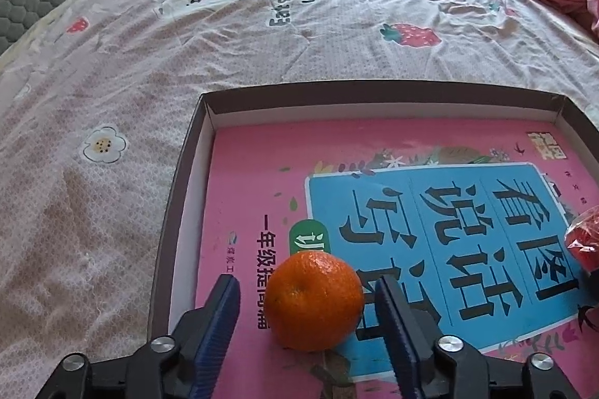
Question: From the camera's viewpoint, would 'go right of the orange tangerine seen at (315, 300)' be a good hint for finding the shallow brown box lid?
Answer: no

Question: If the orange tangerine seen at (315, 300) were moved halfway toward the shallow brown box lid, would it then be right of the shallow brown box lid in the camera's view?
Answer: yes

